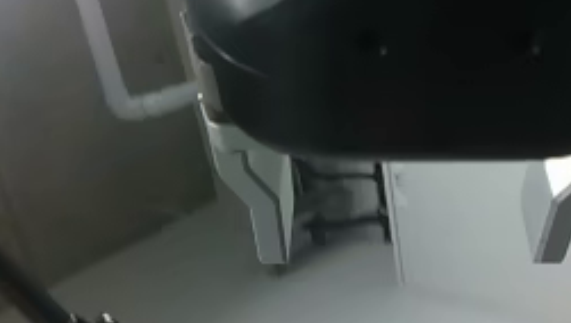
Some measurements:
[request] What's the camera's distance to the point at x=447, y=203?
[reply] 171.2 centimeters.
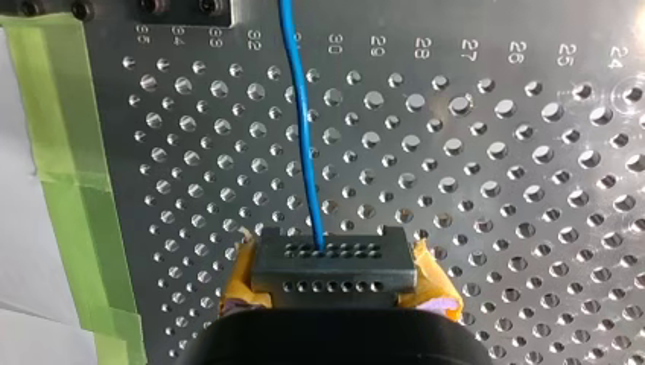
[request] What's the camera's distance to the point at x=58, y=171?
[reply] 28.2 centimeters.
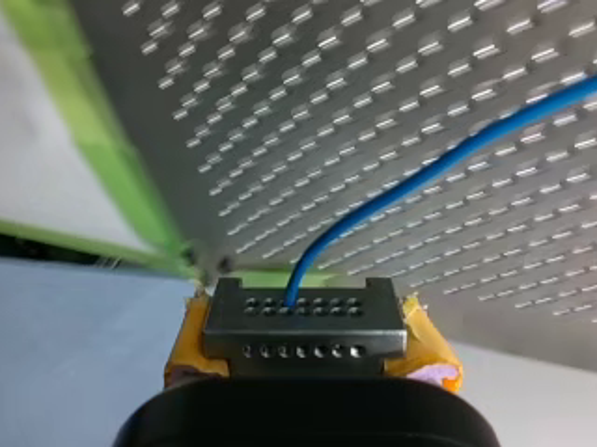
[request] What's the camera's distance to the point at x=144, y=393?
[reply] 59.1 centimeters.
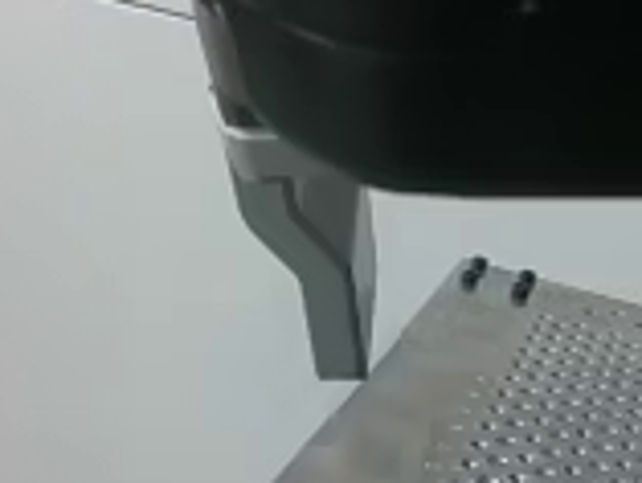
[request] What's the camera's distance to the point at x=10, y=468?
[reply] 147.6 centimeters.
